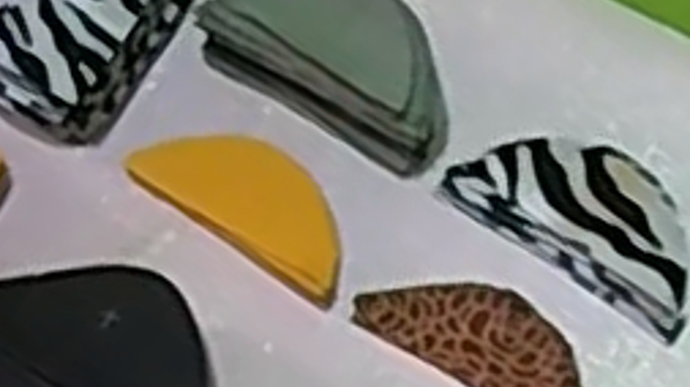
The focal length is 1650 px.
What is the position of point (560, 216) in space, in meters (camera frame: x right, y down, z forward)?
(0.089, 0.010, 0.680)

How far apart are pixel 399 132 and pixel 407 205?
0.115 feet

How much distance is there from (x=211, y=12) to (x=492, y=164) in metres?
0.14

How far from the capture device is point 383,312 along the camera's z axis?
2.220 ft

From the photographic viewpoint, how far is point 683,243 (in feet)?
2.23

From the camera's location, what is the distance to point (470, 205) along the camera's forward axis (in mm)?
695

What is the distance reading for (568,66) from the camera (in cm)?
74.7

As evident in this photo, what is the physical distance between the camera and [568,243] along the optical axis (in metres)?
0.68

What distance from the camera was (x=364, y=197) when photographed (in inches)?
27.93

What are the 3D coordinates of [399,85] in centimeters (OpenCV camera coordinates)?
(2.3, -4.5, 69.7)

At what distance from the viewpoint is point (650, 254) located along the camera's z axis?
66.4cm

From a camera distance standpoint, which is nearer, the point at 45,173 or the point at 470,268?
the point at 470,268

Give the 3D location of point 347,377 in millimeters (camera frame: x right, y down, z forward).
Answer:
(1, 74, 663)

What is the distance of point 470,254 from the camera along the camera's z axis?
0.69 meters

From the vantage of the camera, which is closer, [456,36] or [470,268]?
[470,268]

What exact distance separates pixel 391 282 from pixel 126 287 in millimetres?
109

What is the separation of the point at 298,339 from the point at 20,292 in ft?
0.38

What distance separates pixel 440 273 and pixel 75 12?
0.19 metres

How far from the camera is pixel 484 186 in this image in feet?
2.27

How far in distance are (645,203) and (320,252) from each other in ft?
0.45
